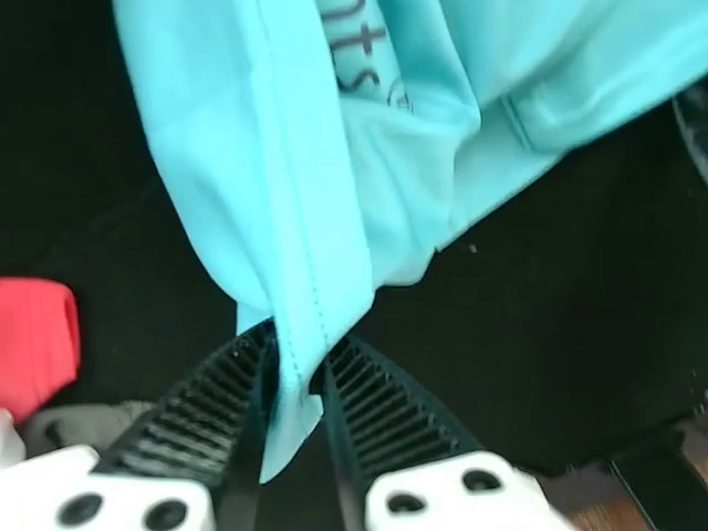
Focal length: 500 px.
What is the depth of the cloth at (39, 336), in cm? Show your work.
True size ~ 6.0 cm
Edge pixels: (39, 279), (39, 405)
Apparent size = 405 - 279 = 126 px
Distance from the camera = focal length * true size / apparent size = 500 * 6.0 / 126 = 23.8 cm
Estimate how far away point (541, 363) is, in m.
0.251
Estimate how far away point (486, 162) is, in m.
0.210
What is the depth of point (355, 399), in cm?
10.1
